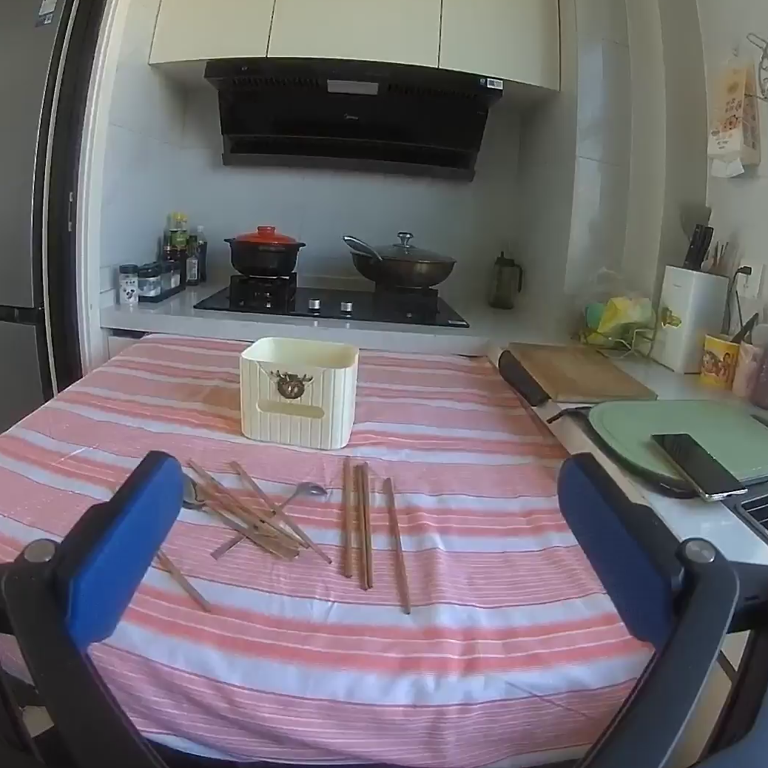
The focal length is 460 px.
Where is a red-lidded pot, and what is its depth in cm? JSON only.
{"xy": [263, 252], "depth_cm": 130.0}
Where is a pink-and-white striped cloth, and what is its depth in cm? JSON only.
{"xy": [514, 660], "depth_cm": 28.1}
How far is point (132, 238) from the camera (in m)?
1.23
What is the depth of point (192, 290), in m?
1.43
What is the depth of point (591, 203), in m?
1.14
